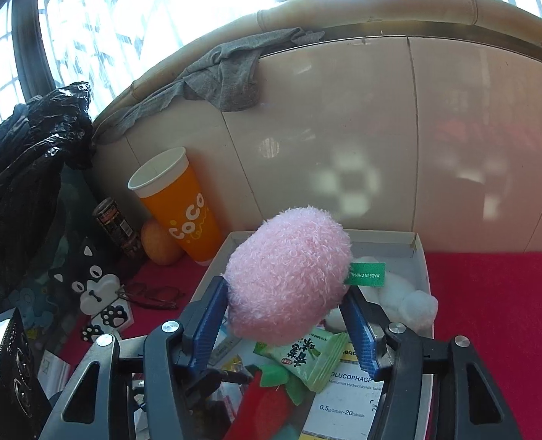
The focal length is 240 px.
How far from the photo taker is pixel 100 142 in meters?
0.333

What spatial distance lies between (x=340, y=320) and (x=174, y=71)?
0.323 m

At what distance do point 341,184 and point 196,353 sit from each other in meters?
0.221

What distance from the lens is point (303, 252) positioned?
0.334 feet

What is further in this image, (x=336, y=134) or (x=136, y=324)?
(x=136, y=324)

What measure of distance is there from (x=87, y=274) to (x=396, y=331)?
0.437m

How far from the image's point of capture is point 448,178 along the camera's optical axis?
0.187m

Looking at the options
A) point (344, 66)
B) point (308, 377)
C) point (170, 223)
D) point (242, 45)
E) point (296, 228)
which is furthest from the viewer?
point (170, 223)

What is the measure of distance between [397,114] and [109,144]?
431mm

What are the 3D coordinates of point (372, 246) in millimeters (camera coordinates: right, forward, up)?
(121, 261, -31)

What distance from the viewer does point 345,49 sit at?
153 millimetres

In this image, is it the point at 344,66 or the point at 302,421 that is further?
the point at 344,66

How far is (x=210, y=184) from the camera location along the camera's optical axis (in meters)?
0.313

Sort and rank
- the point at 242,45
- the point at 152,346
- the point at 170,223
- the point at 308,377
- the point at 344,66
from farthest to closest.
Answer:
the point at 170,223 > the point at 242,45 > the point at 344,66 > the point at 308,377 > the point at 152,346

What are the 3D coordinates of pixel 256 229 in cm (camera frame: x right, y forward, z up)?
(-2.2, 34.2, -1.3)

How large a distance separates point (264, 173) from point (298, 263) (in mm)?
188

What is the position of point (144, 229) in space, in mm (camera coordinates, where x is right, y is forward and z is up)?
(-205, 343, -14)

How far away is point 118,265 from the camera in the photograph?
0.358 m

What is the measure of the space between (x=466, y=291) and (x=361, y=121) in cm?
22.5

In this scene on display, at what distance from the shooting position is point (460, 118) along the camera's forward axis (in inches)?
5.74

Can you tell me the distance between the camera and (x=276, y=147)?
244mm

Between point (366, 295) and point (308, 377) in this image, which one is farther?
point (366, 295)

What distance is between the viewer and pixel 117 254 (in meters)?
0.367
